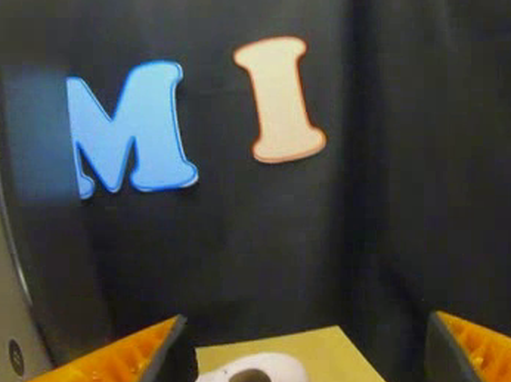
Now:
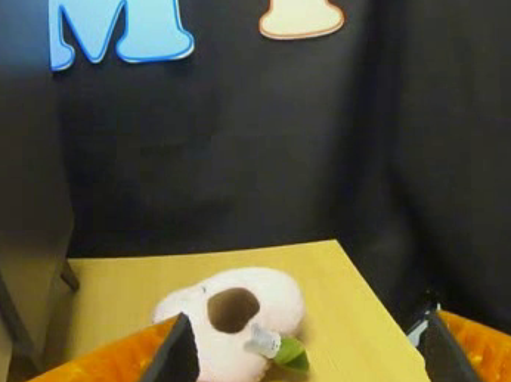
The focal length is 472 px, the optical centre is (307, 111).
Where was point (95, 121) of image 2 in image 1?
[120, 243]
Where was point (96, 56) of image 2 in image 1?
[114, 187]
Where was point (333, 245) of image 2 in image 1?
[335, 330]
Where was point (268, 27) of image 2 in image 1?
[260, 152]
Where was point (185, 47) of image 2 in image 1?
[190, 176]
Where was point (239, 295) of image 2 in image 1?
[254, 374]
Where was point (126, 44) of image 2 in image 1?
[139, 176]
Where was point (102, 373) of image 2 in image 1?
on the gripper
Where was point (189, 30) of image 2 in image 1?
[192, 160]
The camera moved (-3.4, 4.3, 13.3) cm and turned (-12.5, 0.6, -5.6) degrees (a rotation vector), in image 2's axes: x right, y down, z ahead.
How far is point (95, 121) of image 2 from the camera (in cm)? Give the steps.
Same point in image 1: (120, 243)
Lens distortion: too large to triangulate
Depth by eye ~ 76.9 cm
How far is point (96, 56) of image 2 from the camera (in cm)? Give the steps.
Same point in image 1: (114, 187)
Lens distortion: too large to triangulate
Depth by eye ~ 75.1 cm
